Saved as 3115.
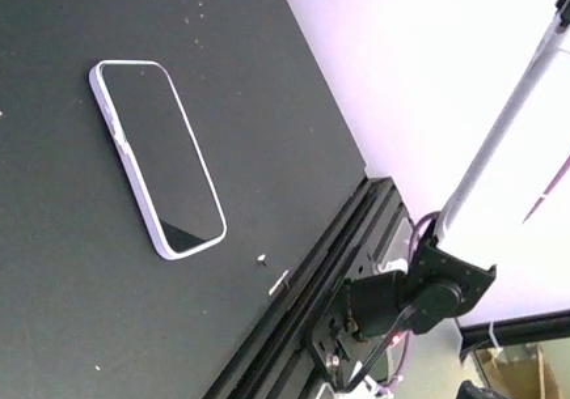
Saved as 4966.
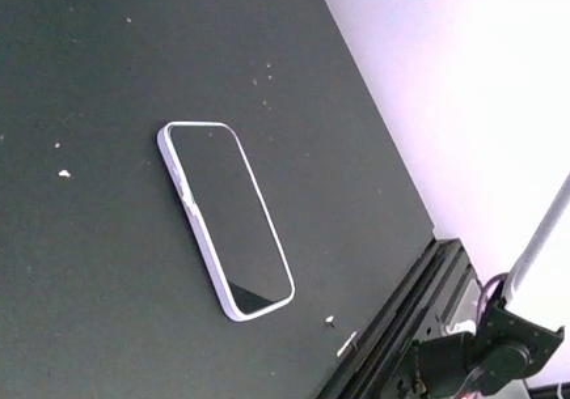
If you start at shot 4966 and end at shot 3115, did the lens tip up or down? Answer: Down
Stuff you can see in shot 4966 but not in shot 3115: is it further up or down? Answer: Up
